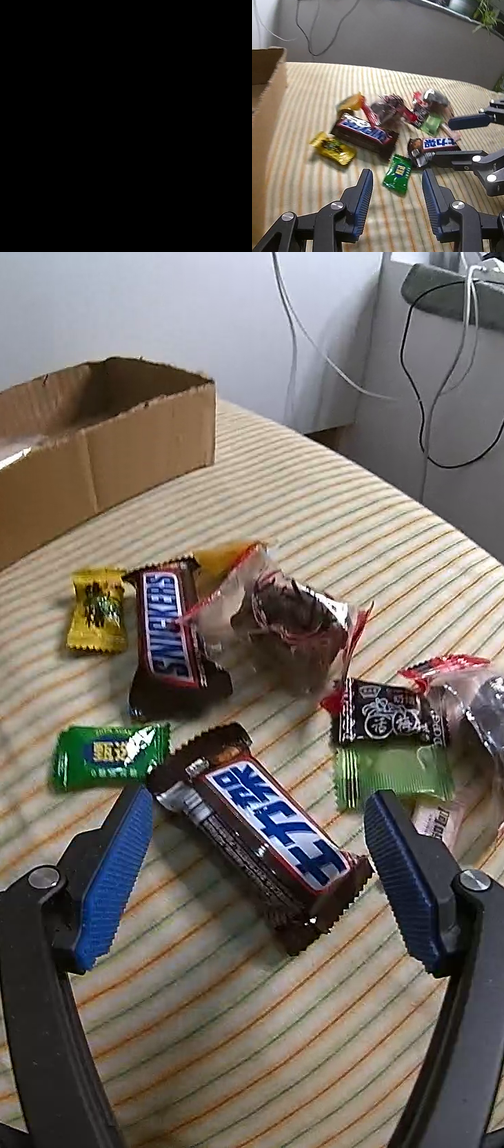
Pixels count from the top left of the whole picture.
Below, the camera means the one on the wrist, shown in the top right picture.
I'm about to grab the green candy at (397,174). How wide is it? Tell me briefly. The green candy at (397,174) measures 0.9 in across.
Q: distance between the yellow candy at (334,147) and the green candy at (397,174)? Reply in plain English. Straight-line distance, the yellow candy at (334,147) to the green candy at (397,174): 2.8 in.
Quick one: depth of the potted plant at (464,1)? Answer in a sentence. From where the picture was taken, the potted plant at (464,1) is about 22.2 in away.
What is the depth value of the yellow candy at (334,147)? Answer in a sentence. The estimated depth of the yellow candy at (334,147) from the camera is 6.6 in.
Could you work out the distance between the potted plant at (464,1) and the cardboard box at (261,123)? Answer in a sentence. Taking depth into account, the potted plant at (464,1) and the cardboard box at (261,123) are 33.4 in apart.
